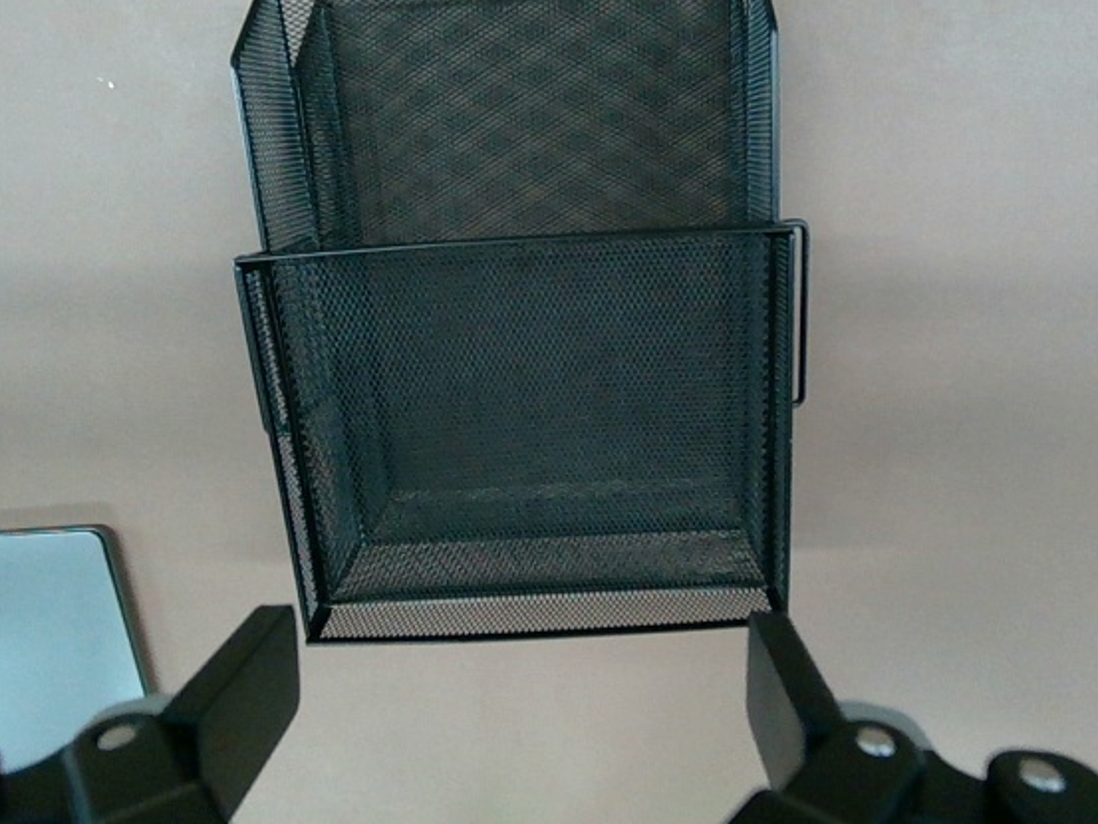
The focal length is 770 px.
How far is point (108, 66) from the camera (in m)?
0.46
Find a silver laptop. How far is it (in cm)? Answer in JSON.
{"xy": [40, 656], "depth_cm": 57.3}
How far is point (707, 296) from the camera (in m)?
0.49
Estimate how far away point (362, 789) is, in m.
0.61
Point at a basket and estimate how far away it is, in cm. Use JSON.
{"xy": [529, 431], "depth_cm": 51.5}
